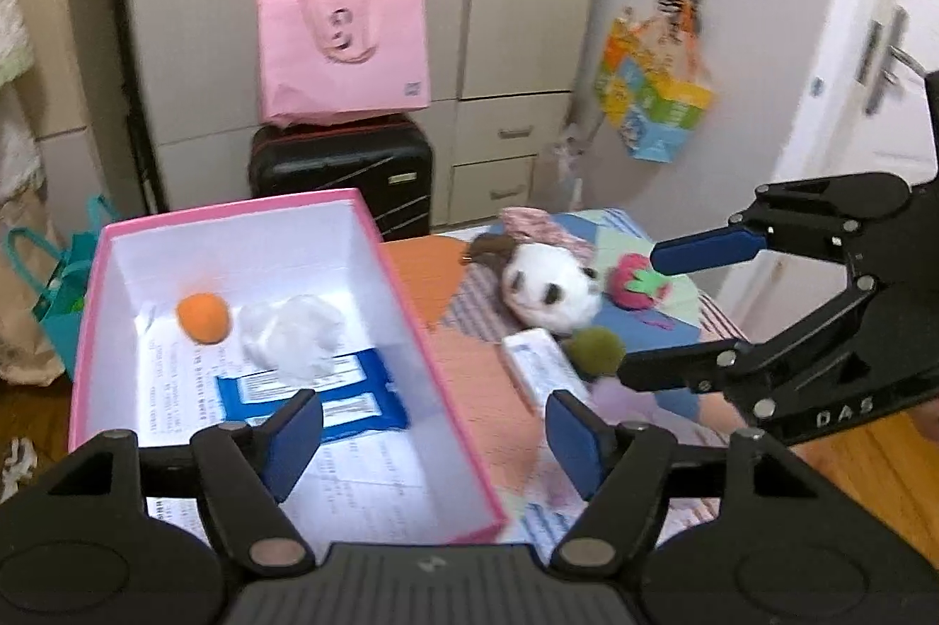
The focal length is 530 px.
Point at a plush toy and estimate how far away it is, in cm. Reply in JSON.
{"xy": [550, 291], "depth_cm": 41.5}
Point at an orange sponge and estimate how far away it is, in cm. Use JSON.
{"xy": [204, 314], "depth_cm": 40.2}
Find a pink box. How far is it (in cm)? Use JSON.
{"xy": [412, 486], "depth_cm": 33.8}
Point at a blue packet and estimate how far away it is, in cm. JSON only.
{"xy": [361, 400], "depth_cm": 36.9}
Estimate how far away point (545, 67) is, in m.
1.256
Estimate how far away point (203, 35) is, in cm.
88.9
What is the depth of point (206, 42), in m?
0.901
